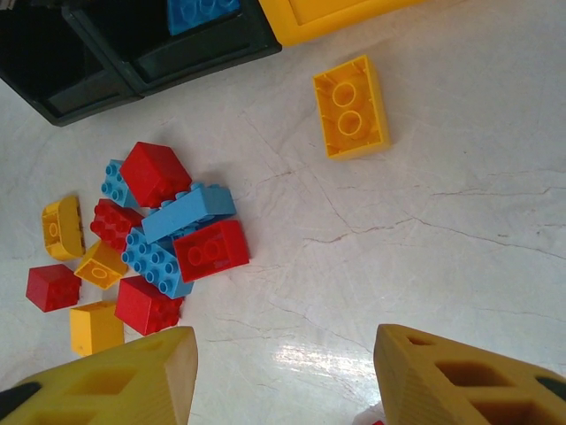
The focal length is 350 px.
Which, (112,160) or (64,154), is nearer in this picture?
(112,160)

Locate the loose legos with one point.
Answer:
(168, 239)

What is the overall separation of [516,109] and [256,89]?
15.5cm

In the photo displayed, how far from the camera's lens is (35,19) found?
300 millimetres

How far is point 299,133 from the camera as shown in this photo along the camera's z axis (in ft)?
0.74

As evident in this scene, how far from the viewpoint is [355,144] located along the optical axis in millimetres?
187

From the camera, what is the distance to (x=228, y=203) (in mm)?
248

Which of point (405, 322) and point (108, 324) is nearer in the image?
point (405, 322)

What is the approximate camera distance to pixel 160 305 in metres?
0.26

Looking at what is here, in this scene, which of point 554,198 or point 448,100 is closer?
point 554,198

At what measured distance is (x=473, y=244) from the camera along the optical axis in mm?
176

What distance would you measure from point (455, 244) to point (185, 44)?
0.20 metres

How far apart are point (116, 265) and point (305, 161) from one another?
0.653 ft

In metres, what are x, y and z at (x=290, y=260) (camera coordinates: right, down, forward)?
(0.008, 0.031, 0.231)

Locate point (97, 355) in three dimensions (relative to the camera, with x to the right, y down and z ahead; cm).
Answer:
(-3.8, 3.0, 7.3)

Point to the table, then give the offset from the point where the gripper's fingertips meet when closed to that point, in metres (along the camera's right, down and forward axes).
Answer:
(424, 230), offset (0.078, -0.026, 0.095)

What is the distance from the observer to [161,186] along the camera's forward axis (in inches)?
9.88

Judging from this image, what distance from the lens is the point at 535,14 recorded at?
16.2cm

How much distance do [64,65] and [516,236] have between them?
0.38m
